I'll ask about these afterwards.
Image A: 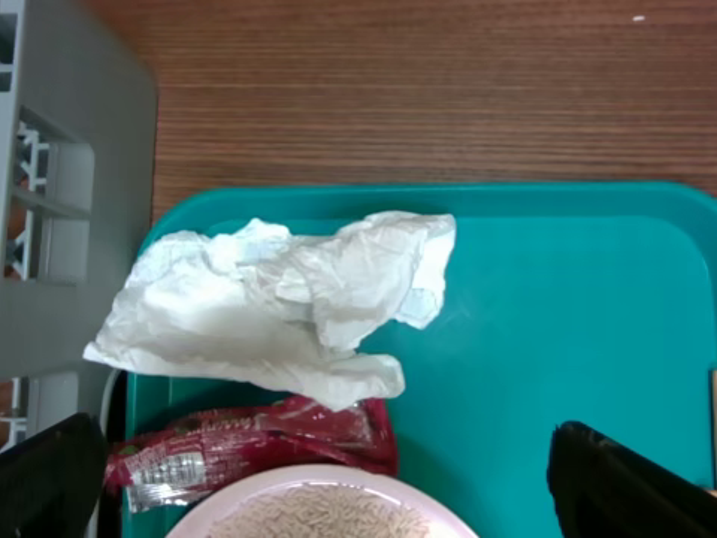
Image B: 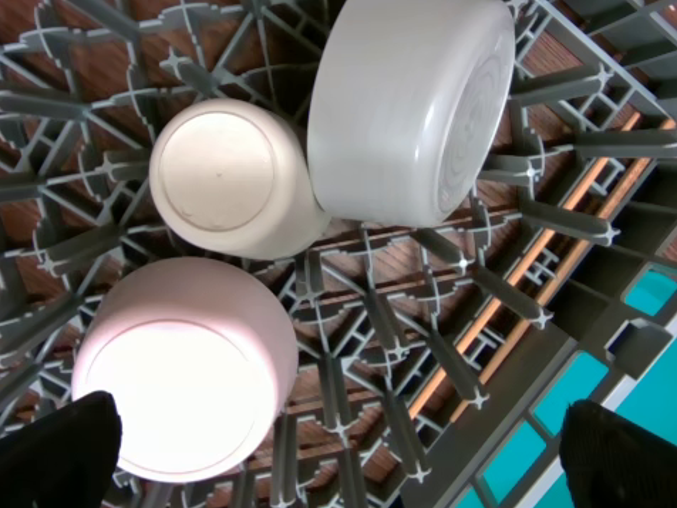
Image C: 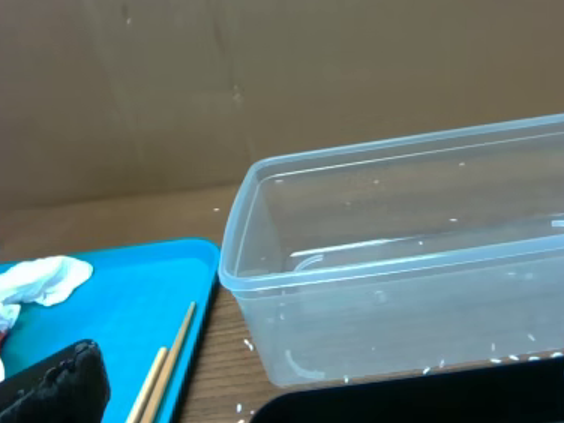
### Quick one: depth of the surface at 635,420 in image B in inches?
14.0

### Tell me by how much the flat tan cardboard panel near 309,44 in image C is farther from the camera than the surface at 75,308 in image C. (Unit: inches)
3.5

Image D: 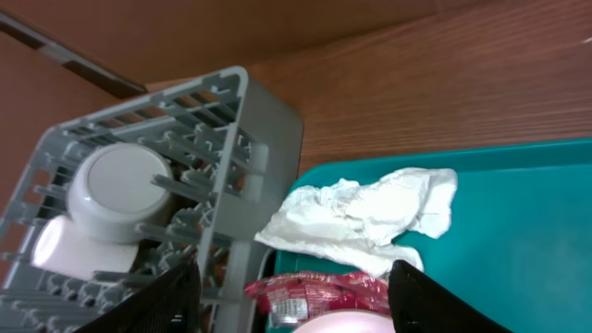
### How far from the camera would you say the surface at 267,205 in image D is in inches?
11.7

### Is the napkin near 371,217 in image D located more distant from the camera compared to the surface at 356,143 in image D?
nope

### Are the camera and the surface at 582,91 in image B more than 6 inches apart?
yep

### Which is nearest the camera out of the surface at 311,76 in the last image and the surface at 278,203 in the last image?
surface at 278,203 in the last image

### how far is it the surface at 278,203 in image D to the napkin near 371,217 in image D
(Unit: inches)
4.0

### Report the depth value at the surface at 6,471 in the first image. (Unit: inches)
2.6

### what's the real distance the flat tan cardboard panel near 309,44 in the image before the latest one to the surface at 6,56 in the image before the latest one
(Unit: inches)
14.6

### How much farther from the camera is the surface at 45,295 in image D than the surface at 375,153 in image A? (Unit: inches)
7.5

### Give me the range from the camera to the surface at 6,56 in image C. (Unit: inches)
24.5

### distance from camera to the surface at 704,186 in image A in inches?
10.2

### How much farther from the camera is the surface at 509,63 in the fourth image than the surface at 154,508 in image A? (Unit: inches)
1.6

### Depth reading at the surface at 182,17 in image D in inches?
15.9

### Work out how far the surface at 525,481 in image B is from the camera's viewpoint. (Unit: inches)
9.7

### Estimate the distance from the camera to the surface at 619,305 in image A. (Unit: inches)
9.8

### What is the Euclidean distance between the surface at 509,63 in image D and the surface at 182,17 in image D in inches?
15.2

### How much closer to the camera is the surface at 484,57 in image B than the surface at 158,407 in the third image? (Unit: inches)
6.7

